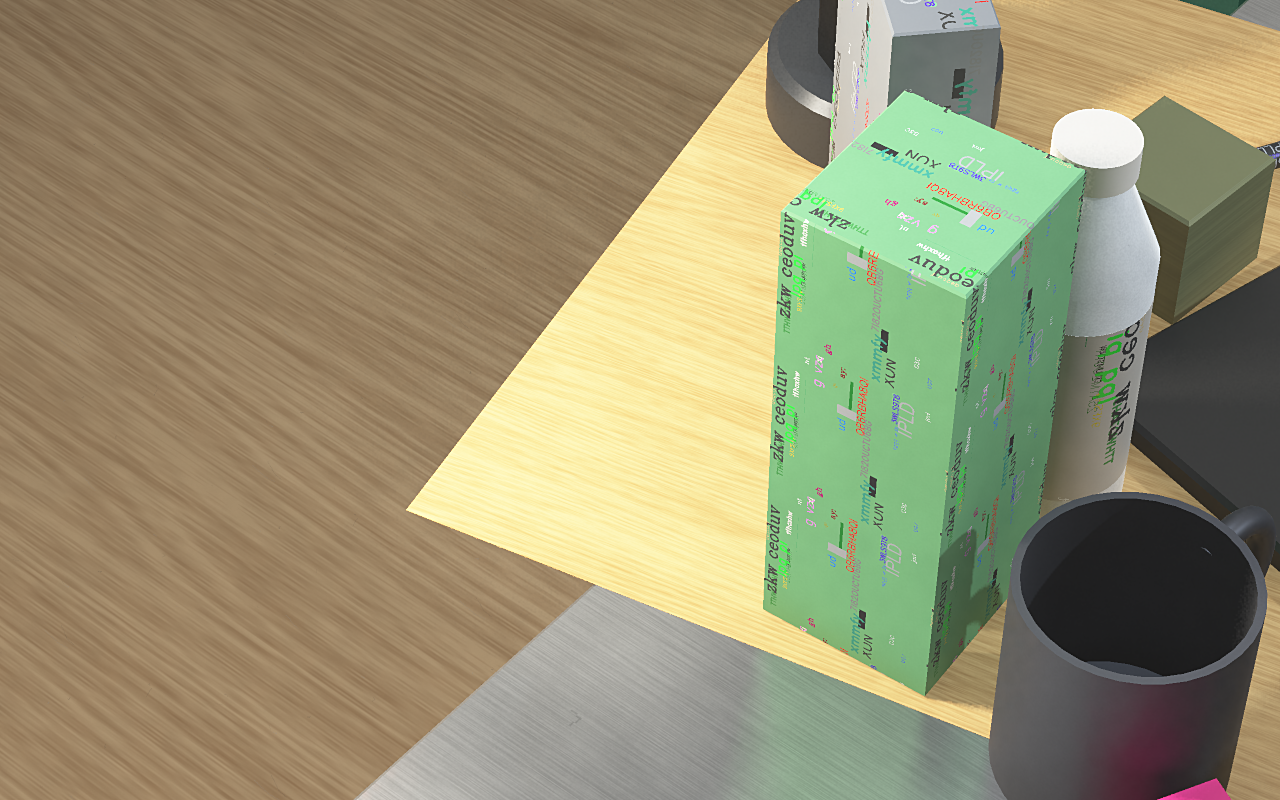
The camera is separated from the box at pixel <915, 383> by 976mm.
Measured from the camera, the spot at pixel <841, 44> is 1144mm away.
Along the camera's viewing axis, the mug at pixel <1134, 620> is 1062mm out.
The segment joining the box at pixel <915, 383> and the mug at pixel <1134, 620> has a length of 143mm.
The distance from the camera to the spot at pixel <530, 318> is 2383mm.
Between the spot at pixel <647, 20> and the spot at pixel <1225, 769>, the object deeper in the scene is the spot at pixel <647, 20>.
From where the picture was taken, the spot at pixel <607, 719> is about 1067mm away.
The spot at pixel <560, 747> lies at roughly 1058mm from the camera.
